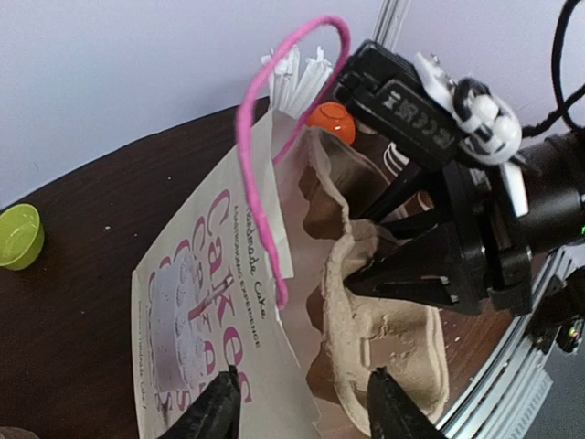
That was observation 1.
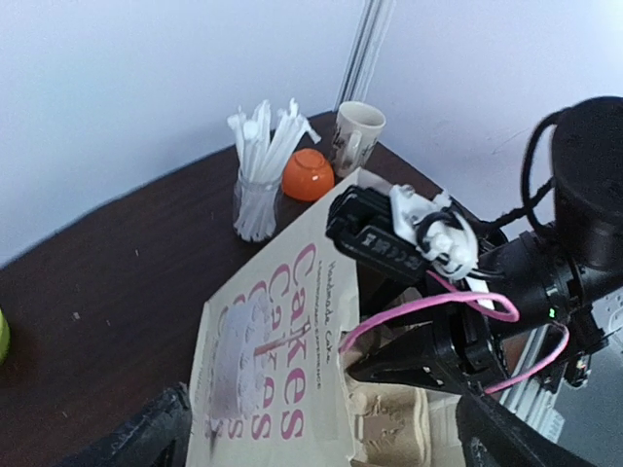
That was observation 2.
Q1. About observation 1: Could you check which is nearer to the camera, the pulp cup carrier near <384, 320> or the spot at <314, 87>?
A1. pulp cup carrier near <384, 320>

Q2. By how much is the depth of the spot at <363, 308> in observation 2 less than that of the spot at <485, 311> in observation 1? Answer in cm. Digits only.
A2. 21.4

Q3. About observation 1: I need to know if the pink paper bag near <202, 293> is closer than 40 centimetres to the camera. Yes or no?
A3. yes

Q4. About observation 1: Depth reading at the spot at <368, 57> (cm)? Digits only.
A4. 9.4

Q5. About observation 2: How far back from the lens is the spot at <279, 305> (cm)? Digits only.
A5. 23.3

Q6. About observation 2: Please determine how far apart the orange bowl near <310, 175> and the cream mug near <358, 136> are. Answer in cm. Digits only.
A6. 11.2

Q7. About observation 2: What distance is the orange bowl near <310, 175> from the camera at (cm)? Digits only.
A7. 58.0

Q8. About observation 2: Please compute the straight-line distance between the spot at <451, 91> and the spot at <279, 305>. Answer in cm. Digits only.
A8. 65.5

